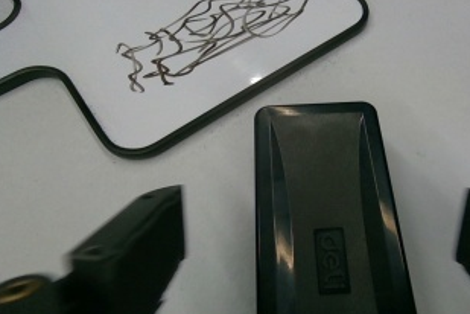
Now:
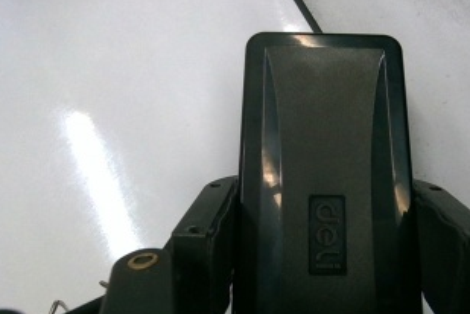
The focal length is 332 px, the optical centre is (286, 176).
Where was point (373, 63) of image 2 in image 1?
moved
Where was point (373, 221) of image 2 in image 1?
moved
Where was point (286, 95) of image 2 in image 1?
moved
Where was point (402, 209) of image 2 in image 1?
moved
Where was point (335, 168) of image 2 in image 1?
moved
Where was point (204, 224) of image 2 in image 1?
on the gripper
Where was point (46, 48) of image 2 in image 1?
out of view
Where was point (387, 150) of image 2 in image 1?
moved
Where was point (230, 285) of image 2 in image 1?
on the gripper
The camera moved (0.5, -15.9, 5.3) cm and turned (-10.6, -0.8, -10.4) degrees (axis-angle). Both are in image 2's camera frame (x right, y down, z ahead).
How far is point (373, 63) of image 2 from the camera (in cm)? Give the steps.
In image 1: it moved, so can't triangulate
Depth ≈ 8.8 cm
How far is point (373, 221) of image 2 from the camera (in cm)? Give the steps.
In image 1: it moved, so can't triangulate
Depth ≈ 8.0 cm
